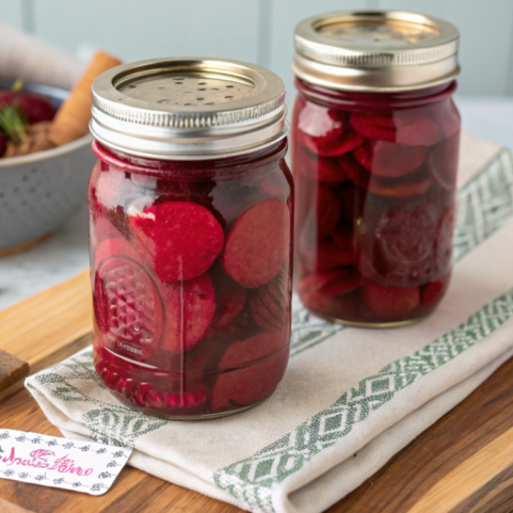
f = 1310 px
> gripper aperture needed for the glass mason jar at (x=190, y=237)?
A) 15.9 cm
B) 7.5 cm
B)
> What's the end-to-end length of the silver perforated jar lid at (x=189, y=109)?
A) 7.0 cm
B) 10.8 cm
A)
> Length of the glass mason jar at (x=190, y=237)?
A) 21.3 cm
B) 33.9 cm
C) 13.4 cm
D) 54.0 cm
C)
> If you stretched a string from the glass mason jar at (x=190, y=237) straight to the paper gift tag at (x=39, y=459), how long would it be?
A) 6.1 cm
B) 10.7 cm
B)
